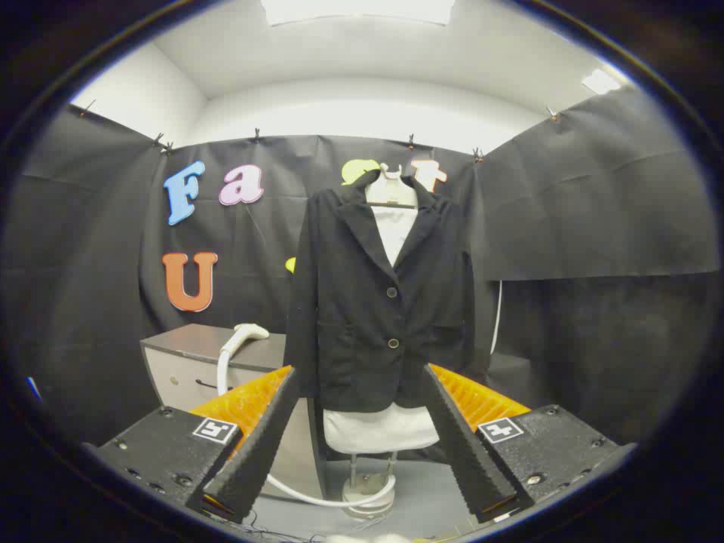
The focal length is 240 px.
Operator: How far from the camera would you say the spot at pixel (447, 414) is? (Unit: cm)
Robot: 8.8 cm
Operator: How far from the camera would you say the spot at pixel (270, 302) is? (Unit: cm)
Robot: 97.7 cm
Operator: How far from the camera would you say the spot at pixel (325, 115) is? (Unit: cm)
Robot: 106.4 cm
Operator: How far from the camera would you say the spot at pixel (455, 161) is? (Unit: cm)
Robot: 113.0 cm
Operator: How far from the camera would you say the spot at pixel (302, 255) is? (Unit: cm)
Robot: 55.8 cm
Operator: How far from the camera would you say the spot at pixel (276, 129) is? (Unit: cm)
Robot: 102.6 cm
